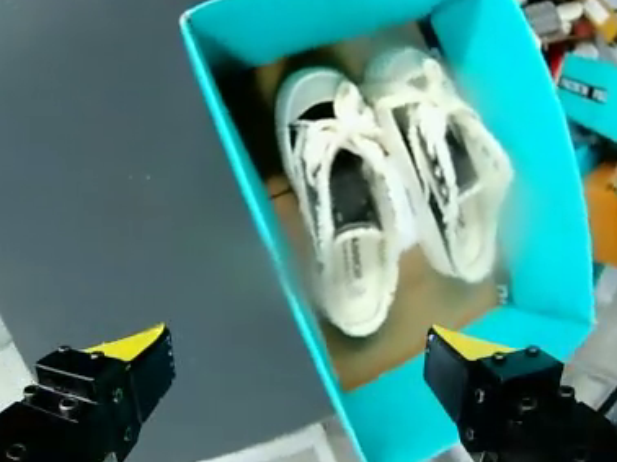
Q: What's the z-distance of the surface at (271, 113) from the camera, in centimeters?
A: 33.9 cm
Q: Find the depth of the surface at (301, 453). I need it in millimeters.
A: 1123 mm
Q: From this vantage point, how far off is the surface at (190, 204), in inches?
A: 13.4 in
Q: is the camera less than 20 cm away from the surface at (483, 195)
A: No
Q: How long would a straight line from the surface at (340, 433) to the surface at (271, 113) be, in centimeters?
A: 120.1 cm
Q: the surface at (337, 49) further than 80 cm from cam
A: No
